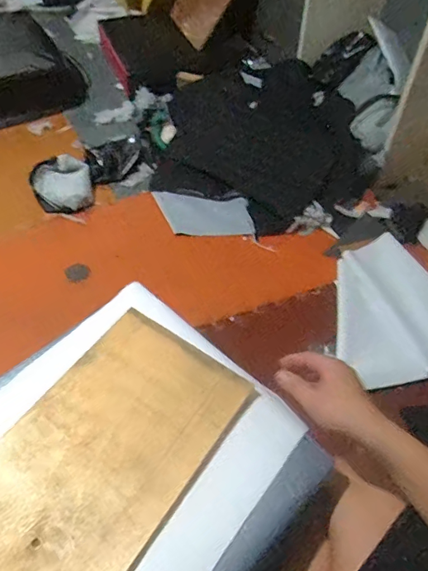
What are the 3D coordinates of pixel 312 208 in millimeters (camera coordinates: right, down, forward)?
(261, -203, 1175)

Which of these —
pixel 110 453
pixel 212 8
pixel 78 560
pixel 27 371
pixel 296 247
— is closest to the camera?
pixel 78 560

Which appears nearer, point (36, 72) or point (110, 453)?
point (110, 453)

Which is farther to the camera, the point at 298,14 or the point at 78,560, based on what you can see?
the point at 298,14

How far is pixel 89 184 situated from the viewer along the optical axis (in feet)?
3.949

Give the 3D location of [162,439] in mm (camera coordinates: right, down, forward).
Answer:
(-64, 191, 549)

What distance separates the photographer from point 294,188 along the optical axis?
3.874 ft

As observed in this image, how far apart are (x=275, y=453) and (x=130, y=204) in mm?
813

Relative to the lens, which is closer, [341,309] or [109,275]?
[341,309]

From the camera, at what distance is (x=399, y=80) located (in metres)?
1.227

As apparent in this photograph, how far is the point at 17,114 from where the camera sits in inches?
58.34

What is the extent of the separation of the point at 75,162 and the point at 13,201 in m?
0.196

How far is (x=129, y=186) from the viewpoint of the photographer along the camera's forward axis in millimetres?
1289

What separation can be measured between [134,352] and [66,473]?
0.562 ft

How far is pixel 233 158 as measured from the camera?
123.4 cm

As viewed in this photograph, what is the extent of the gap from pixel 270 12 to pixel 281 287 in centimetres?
96.8

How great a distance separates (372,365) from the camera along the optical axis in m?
0.959

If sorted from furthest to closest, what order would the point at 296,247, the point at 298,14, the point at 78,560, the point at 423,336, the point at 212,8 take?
1. the point at 212,8
2. the point at 298,14
3. the point at 296,247
4. the point at 423,336
5. the point at 78,560

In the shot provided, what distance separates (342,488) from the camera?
0.610 m

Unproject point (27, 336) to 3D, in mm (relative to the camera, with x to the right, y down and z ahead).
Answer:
(-477, 130, 1132)

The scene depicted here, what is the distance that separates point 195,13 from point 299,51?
44.5 centimetres

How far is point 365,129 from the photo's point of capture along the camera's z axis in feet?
3.992

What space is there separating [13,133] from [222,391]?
46.82 inches
